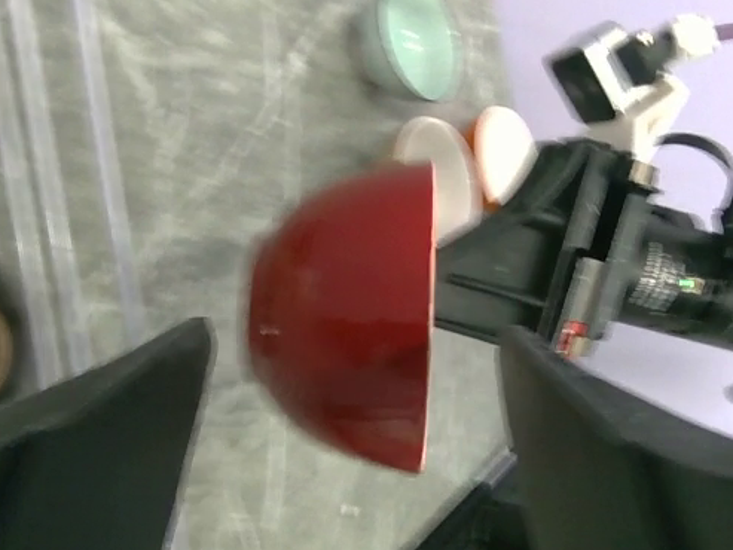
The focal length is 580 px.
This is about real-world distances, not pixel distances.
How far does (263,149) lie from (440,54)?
0.209 metres

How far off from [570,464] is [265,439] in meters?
0.352

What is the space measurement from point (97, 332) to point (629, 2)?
2.152ft

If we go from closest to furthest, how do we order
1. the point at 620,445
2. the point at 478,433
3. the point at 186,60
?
the point at 620,445, the point at 186,60, the point at 478,433

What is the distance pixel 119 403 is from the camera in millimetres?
98

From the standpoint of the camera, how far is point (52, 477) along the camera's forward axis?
7.9 cm

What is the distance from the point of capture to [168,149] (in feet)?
1.225

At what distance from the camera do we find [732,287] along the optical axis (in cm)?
26.9

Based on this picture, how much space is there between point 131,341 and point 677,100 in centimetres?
32.0

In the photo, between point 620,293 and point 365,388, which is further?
point 620,293

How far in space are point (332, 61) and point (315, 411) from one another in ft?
1.242

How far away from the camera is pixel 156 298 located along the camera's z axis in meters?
0.362

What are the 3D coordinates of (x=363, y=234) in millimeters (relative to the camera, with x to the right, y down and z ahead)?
(-1, -13, 178)

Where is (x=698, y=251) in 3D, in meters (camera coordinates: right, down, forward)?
(0.157, -0.011, 0.270)

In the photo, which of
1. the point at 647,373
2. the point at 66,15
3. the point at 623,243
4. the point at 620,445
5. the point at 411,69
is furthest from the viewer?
the point at 647,373

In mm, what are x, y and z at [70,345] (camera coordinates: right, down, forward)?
(-163, 39, 322)

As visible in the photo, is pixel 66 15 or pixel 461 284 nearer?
pixel 461 284

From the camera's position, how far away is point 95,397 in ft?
0.307

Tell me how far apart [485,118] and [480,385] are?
0.941 feet

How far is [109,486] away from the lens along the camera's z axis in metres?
0.096

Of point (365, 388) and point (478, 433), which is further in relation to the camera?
point (478, 433)

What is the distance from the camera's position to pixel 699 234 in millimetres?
278

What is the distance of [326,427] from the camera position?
19.2 centimetres
